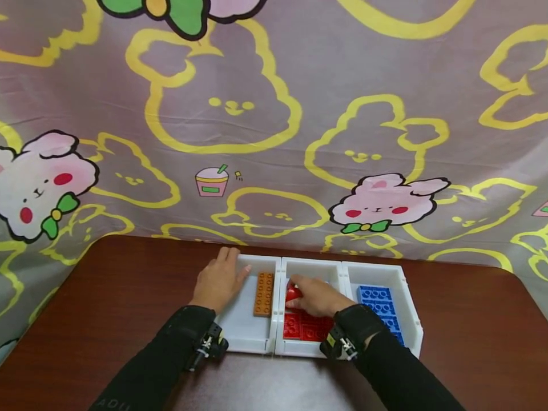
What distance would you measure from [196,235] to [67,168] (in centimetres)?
28.4

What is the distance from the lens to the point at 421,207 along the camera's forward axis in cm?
51.6

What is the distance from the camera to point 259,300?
1.752 feet

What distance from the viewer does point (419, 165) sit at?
43.1 cm

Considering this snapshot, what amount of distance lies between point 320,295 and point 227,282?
0.159 metres

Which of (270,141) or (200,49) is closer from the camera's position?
(200,49)

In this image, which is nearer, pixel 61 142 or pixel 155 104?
pixel 155 104

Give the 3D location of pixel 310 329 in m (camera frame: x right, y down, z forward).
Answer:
(0.066, 0.252, 0.500)

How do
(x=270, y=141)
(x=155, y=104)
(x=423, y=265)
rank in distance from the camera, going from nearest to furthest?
1. (x=155, y=104)
2. (x=270, y=141)
3. (x=423, y=265)

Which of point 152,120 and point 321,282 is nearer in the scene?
point 152,120

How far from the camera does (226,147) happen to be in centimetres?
40.7

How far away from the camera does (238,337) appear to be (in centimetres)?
46.7

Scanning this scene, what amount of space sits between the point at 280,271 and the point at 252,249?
6.03 inches

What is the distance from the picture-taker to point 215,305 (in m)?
0.426

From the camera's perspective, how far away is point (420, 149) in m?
0.402

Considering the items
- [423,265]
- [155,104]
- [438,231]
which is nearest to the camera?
[155,104]

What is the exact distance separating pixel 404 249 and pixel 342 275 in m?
0.185

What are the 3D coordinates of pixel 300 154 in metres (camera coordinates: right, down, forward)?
(0.041, -0.085, 0.414)

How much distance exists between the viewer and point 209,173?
45.2 cm

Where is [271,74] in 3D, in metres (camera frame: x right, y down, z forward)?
(-0.003, -0.166, 0.314)

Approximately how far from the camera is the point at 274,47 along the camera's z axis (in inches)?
11.51

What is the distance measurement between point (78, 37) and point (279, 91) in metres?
0.220

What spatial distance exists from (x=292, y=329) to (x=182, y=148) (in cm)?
39.7
